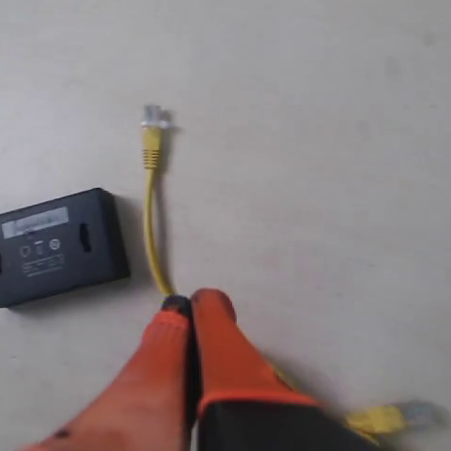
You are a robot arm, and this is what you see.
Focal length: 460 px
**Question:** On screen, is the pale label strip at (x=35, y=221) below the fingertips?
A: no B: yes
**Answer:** A

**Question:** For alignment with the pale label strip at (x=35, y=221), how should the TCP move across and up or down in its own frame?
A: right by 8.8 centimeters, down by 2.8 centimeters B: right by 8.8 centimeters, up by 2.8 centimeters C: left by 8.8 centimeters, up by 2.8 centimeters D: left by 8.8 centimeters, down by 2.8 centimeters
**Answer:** D

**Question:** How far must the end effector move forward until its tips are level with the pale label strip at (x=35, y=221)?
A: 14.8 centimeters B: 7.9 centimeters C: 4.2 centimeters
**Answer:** A

